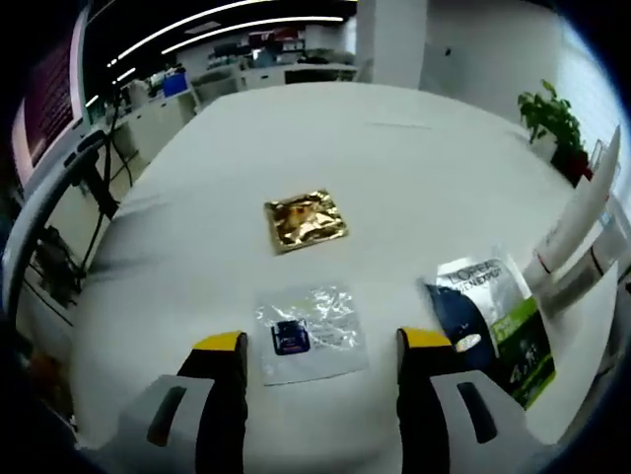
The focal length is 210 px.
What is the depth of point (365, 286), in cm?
14.2
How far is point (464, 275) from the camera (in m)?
0.140
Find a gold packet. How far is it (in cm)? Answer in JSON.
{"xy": [306, 219], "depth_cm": 18.5}
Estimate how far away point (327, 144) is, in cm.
28.6
